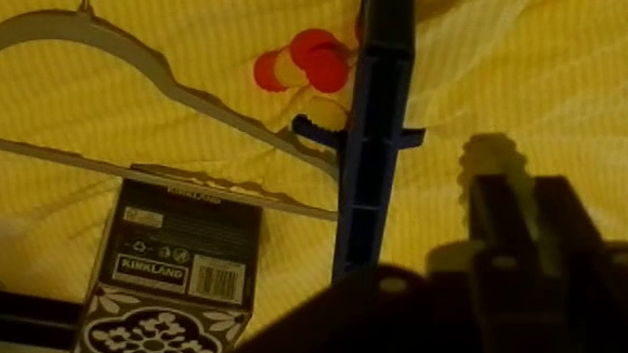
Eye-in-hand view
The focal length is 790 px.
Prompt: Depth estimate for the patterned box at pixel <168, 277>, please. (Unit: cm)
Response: 58.6 cm

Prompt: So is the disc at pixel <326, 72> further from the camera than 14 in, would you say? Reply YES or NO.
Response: YES

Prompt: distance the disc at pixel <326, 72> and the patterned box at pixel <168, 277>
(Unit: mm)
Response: 188 mm

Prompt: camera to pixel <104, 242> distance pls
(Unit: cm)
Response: 59.7 cm

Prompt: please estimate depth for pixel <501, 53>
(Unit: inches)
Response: 20.1 in

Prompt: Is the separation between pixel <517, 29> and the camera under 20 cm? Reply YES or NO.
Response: NO

